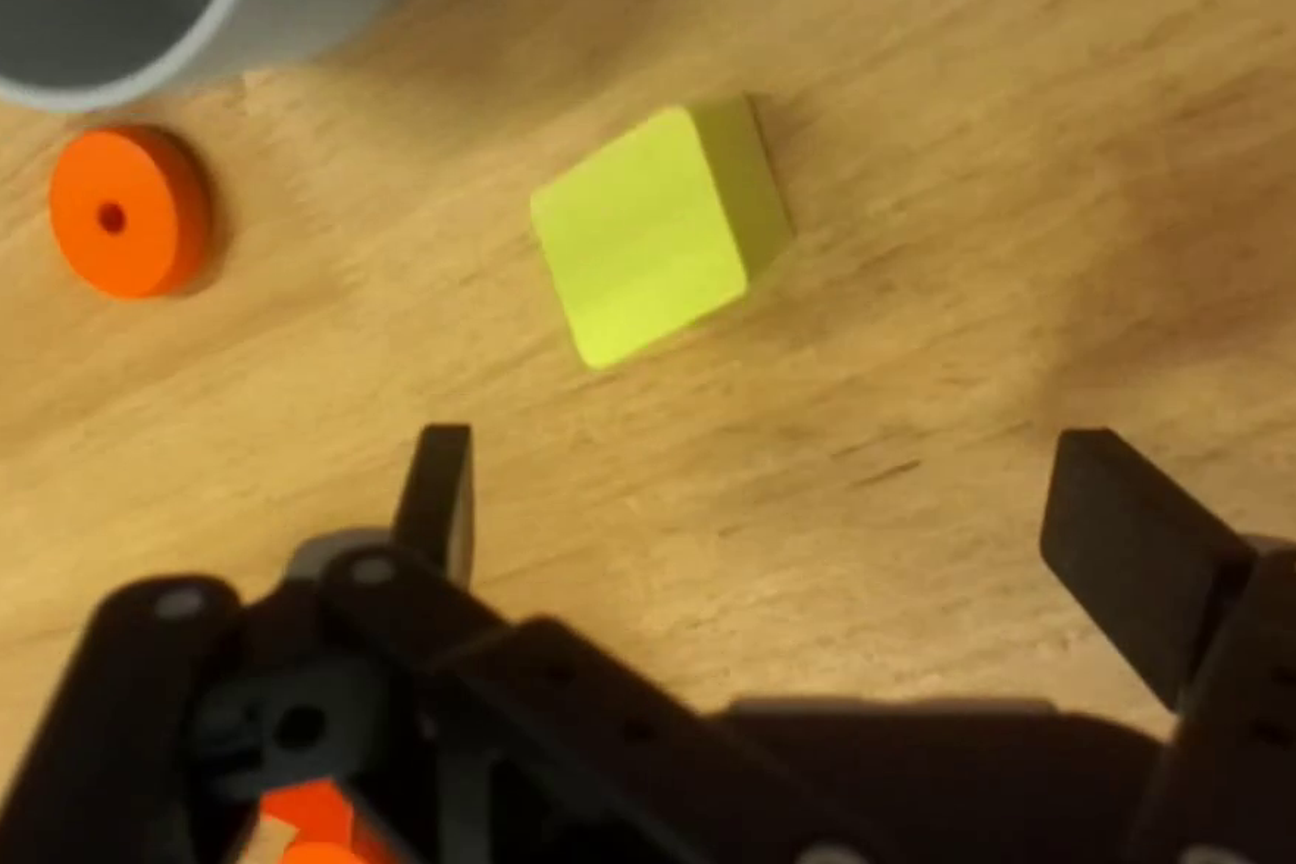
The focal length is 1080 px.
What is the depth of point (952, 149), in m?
0.166
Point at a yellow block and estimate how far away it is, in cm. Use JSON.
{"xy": [661, 224], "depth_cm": 15.2}
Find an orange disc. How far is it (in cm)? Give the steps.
Position in the image: (125, 184)
Edges: (129, 128), (129, 297)
Apparent size = 297 - 128 = 169 px
Real size ~ 3.5 cm
Distance from the camera = focal length * real size / apparent size = 1080 * 3.5 / 169 = 22.4 cm
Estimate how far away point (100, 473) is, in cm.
26.0
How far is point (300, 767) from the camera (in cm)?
11.5
